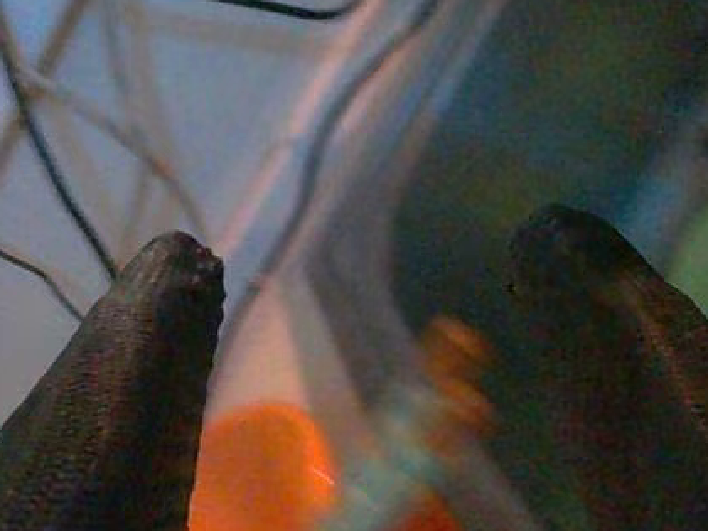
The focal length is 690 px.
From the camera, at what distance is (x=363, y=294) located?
0.365 metres

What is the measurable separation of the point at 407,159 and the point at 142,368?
33.1cm

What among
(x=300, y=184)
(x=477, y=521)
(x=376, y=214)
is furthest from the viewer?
(x=300, y=184)

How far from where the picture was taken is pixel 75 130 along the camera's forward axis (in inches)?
16.64

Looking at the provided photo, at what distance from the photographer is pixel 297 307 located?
16.83 inches

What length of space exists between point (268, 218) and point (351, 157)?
75 mm

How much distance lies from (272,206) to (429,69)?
0.481 feet

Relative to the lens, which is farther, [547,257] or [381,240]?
[381,240]

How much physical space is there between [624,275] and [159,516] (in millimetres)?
59

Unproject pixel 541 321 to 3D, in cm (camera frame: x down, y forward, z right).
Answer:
(0.8, 9.5, 2.5)

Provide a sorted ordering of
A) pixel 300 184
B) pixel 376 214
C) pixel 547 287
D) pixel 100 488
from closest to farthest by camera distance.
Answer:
pixel 100 488, pixel 547 287, pixel 376 214, pixel 300 184

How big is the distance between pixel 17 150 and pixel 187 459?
0.396 metres

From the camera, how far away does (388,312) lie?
1.094 feet

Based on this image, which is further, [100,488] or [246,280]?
[246,280]

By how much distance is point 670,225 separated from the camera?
0.416m

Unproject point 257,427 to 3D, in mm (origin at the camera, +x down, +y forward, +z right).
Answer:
(55, 234, -33)

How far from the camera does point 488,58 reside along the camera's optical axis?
380 mm

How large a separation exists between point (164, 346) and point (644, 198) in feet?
1.319

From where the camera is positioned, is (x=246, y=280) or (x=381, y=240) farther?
(x=246, y=280)

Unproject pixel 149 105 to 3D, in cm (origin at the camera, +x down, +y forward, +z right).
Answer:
(-10.4, 43.5, -13.4)

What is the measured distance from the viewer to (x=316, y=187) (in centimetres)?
47.1

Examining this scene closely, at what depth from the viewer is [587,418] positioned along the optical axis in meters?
0.084

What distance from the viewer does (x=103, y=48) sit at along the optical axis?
0.411 m
